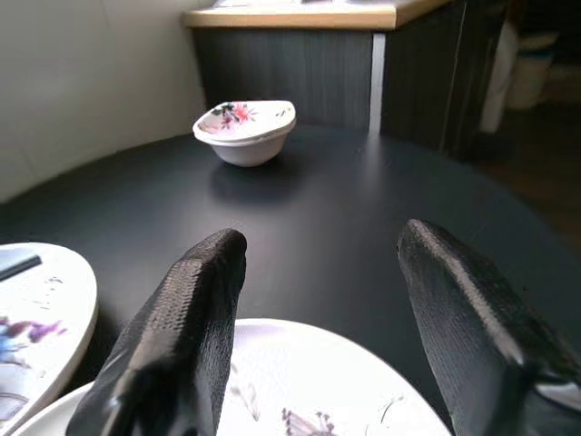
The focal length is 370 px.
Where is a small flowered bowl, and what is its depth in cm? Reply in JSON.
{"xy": [244, 126], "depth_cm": 53.7}
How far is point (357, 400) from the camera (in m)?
0.18
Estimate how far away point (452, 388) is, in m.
0.07
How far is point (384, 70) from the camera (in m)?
0.55
